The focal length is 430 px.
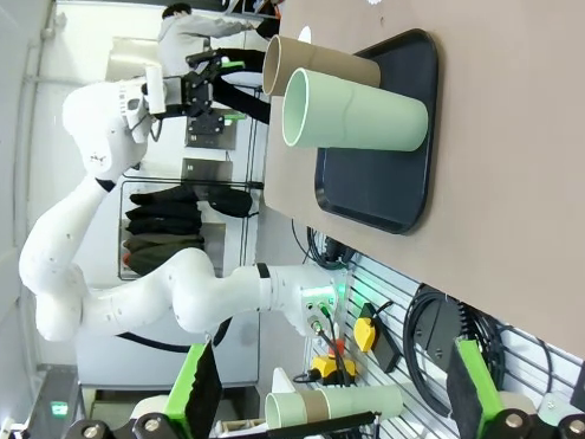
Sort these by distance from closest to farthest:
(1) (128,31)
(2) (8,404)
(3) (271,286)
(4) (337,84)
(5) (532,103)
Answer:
(5) (532,103) → (4) (337,84) → (3) (271,286) → (2) (8,404) → (1) (128,31)

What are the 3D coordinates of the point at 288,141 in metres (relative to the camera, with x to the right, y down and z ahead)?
(-0.005, -0.088, 0.482)

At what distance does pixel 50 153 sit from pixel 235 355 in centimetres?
288.9

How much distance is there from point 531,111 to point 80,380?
4.950 m

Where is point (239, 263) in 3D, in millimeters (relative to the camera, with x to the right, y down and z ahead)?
(-577, 470, 4597)

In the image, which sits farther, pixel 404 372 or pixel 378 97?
pixel 404 372

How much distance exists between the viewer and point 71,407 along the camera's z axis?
3.835 m

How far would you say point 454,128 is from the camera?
0.444 meters

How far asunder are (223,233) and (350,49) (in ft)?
12.874

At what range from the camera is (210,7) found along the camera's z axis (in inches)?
167.28

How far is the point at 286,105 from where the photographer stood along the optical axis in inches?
19.84

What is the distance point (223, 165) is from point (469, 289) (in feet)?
13.593

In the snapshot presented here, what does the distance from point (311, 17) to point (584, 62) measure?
721 millimetres

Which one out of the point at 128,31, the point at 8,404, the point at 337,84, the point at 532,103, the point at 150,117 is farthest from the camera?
the point at 128,31

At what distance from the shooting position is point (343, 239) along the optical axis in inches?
27.53

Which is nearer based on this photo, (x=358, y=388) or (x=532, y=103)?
(x=532, y=103)

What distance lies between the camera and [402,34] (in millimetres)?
517

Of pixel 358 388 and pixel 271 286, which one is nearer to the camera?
pixel 358 388

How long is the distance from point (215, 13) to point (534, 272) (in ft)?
15.189

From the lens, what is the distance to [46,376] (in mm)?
4023

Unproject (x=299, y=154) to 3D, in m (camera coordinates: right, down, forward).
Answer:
(0.014, -0.140, 0.920)

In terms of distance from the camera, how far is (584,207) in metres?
0.283

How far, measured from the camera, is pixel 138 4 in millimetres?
3947
